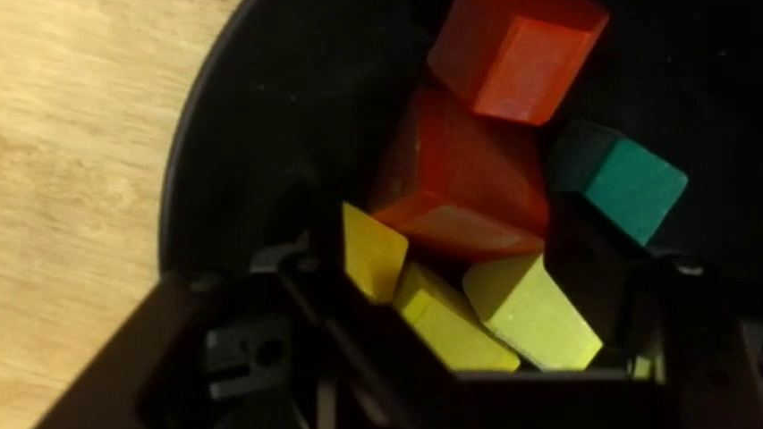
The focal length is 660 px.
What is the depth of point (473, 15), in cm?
15.7
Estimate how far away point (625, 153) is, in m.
0.166
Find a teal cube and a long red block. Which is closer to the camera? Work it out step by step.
Teal cube: pixel (599, 166), depth ≈ 16.7 cm
Long red block: pixel (524, 25), depth ≈ 14.4 cm
Compare the depths: 14.4 < 16.7
Answer: long red block
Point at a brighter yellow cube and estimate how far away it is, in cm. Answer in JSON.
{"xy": [528, 314], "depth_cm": 16.5}
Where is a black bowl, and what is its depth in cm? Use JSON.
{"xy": [742, 72], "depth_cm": 16.9}
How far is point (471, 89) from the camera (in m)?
0.156
